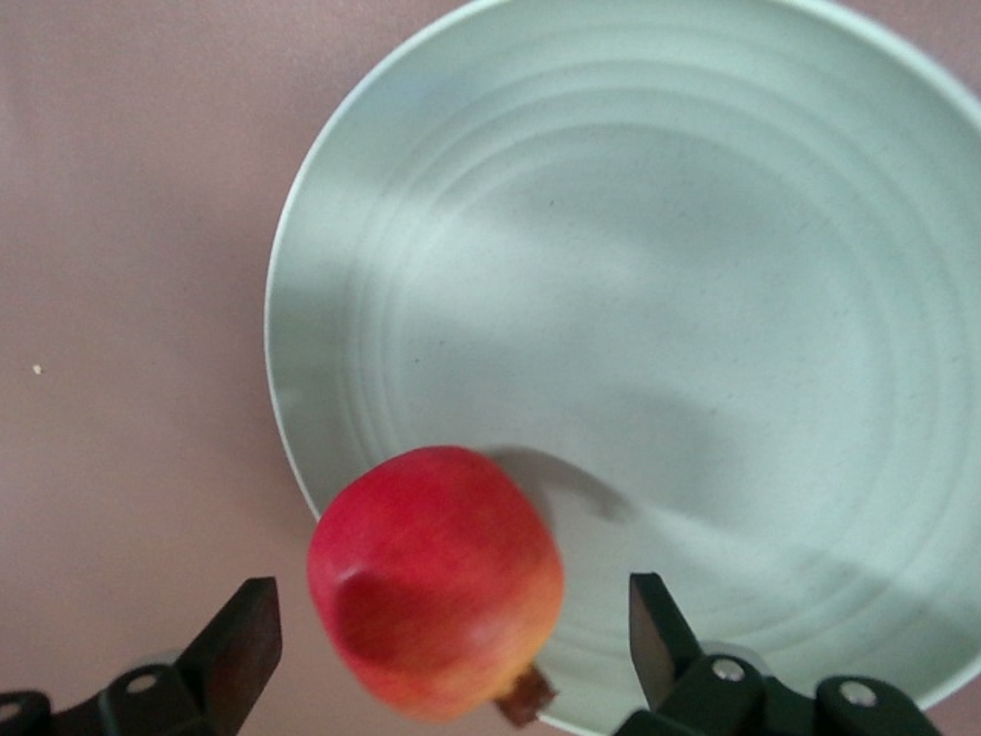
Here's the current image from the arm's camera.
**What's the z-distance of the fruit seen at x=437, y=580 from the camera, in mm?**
156

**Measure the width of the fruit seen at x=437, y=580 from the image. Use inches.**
2.7

